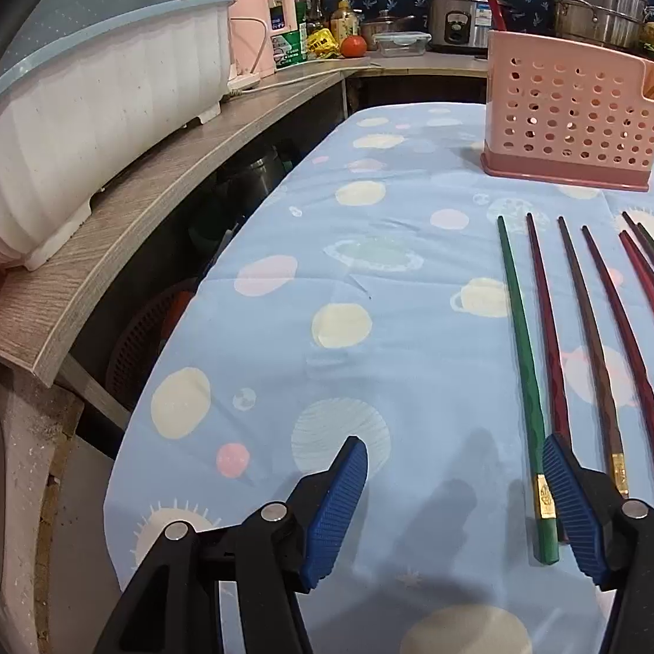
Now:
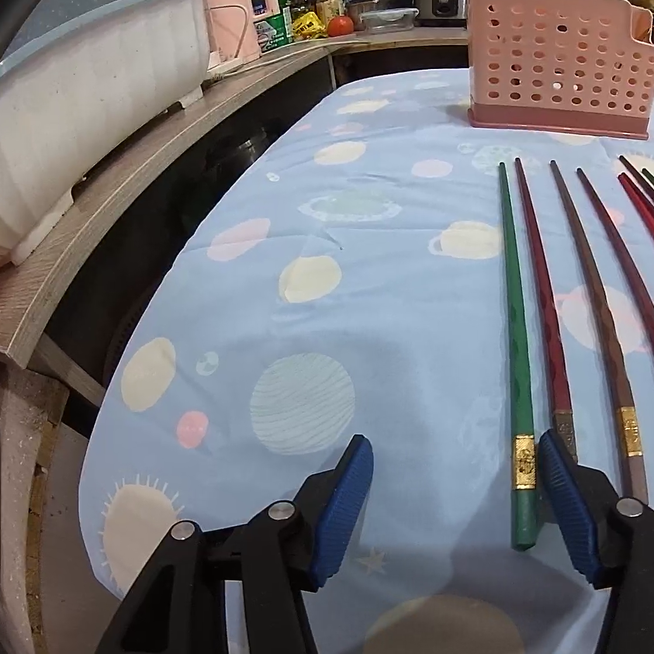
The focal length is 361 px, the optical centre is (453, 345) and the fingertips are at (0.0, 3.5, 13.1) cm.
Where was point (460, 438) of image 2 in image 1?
[480, 477]
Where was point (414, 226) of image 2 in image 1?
[435, 280]
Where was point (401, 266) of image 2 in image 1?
[426, 321]
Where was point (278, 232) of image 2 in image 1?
[305, 274]
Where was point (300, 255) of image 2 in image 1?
[330, 301]
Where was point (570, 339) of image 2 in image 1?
[572, 394]
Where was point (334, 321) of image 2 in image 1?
[366, 369]
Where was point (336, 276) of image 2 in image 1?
[367, 325]
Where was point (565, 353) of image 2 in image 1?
[568, 407]
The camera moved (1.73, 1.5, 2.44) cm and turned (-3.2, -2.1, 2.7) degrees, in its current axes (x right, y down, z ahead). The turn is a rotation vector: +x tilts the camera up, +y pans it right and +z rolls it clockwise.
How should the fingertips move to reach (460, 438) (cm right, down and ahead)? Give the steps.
In image 1: (480, 477)
Lens distortion: small
With the camera's turn undone = (480, 477) rotated by (3.2, 2.1, -2.7) degrees = (498, 453)
Disparity in x = 498 - 460 = 38 px
Pixels from centre = 498 - 453 = 45 px
Depth = (focal length * move right - pixels from centre * move ahead) / disparity = (361 * 1.73 - 45 * 2.44) / 38 = (624.53 - 109.8) / 38 = 514.73 / 38 = 13.5 cm
Right of the camera = (x - centre x) * depth / focal length = (460 - 453) * 13.5 / 361 = 0.3 cm
Down from the camera = (y - centre y) * depth / focal length = (438 - 345) * 13.5 / 361 = 3.5 cm
From the fingertips = (right, down, depth) - fingertips = (0.3, 3.5, 13.5) - (0.0, 3.5, 13.1) = (0.3, 0.0, 0.4) cm
Between the fingers? yes
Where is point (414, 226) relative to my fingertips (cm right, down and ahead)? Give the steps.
In image 1: (435, 280)
Lens distortion: too large to triangulate
Depth ≈ 19.5 cm
Right of the camera ≈ -2.2 cm
Down from the camera ≈ -6.7 cm
From the fingertips = (right, down, depth) - fingertips = (-2.2, -6.7, 19.5) - (0.0, 3.5, 13.1) = (-2.2, -10.2, 6.4) cm
Between the fingers? no
